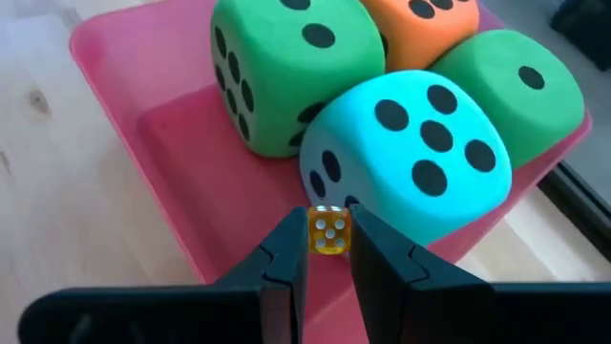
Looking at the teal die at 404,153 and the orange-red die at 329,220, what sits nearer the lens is the orange-red die.
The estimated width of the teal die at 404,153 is 4 inches.
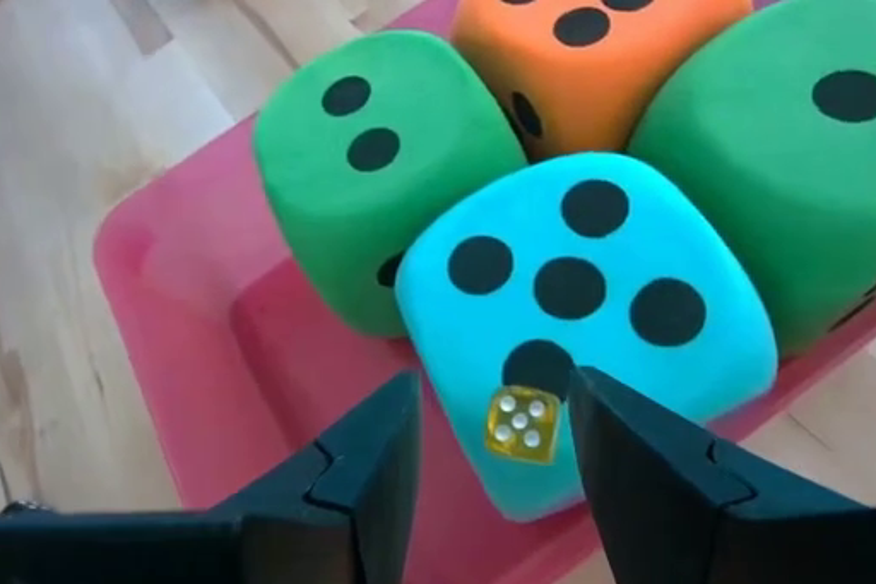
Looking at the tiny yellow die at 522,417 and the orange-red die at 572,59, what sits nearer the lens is the tiny yellow die.
